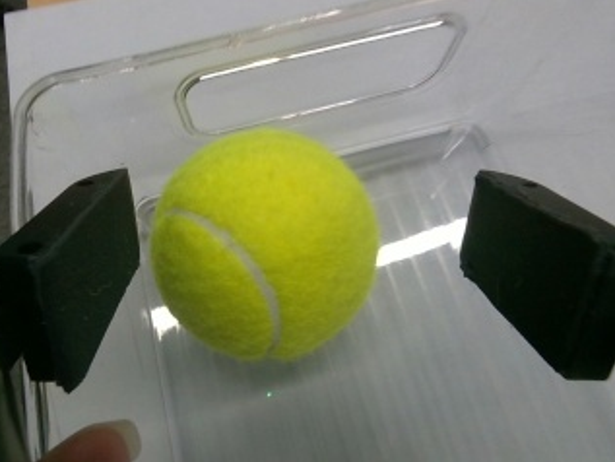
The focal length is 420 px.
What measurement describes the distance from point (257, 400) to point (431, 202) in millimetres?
102

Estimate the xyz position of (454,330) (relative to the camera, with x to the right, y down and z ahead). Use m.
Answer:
(0.053, 0.037, 0.158)

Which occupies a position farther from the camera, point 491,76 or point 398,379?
point 491,76

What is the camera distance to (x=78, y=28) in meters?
0.20

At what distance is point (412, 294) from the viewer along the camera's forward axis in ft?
0.53

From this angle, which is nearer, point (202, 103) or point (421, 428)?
point (421, 428)

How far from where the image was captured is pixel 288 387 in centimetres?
14.8

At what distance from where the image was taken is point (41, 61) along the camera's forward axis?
0.19m

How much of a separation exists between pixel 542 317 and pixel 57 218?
9.2 cm

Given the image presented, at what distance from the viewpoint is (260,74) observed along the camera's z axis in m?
0.19

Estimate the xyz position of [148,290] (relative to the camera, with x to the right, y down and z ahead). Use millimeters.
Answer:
(-61, 23, 156)

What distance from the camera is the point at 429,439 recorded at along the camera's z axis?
0.14 metres

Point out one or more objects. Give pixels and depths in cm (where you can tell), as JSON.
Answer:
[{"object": "clear plastic tray", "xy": [319, 76]}, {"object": "tennis ball", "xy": [266, 239], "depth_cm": 9.7}]

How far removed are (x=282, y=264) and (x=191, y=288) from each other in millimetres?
24

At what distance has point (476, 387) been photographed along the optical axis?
5.97 inches

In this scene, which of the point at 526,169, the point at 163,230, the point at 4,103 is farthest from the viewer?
the point at 4,103

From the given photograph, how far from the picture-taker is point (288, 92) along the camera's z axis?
18.9 centimetres

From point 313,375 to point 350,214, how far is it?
71 mm
